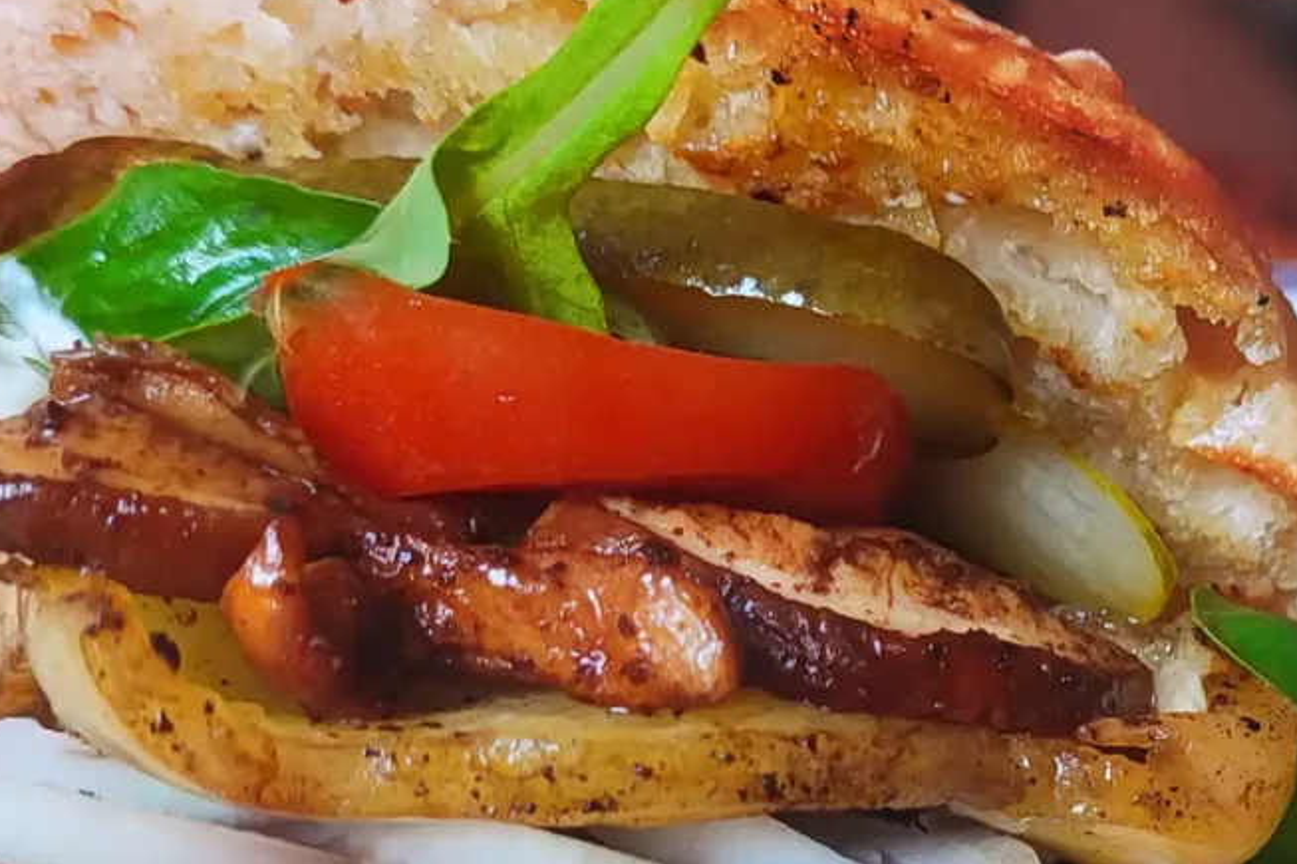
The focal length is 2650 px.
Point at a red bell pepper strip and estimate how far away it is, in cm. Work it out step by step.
Pixel: (567, 406)
Opposite edges: (281, 356), (908, 459)
Size in pixels = √((908 - 281)² + (459 - 356)²) = 635 px
True size ≈ 4.0 cm
Distance from the camera = focal length · true size / size in pixels = 2650 · 4.0 / 635 = 16.7 cm
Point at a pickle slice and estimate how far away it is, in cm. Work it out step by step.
Pixel: (809, 296)
Opposite edges: (573, 207), (1008, 374)
Size in pixels = √((1008 - 573)² + (374 - 207)²) = 466 px
True size ≈ 3.2 cm
Distance from the camera = focal length · true size / size in pixels = 2650 · 3.2 / 466 = 18.2 cm
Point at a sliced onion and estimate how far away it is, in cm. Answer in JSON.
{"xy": [430, 849], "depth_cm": 16.1}
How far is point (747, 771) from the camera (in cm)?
16.0
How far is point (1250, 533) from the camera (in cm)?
18.9
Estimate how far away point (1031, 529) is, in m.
0.187
